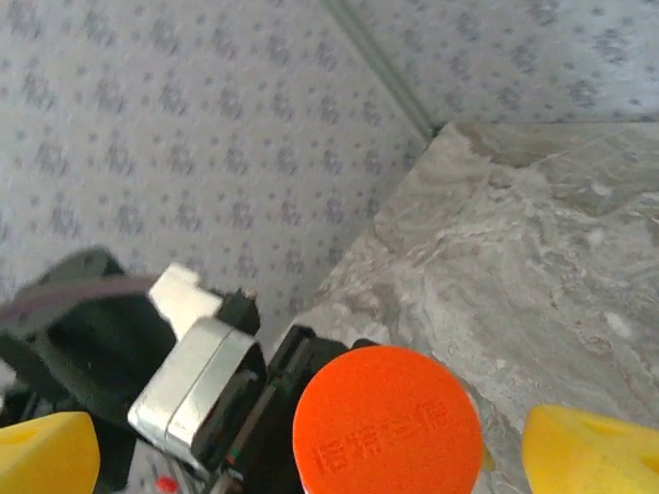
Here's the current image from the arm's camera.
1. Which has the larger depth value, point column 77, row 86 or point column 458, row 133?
Point column 458, row 133
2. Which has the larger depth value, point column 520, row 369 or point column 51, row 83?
Point column 51, row 83
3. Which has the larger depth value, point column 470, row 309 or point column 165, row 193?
Point column 165, row 193
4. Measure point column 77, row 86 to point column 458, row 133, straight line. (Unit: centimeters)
58.8 centimetres
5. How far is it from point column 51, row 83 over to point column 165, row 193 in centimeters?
20.5 centimetres
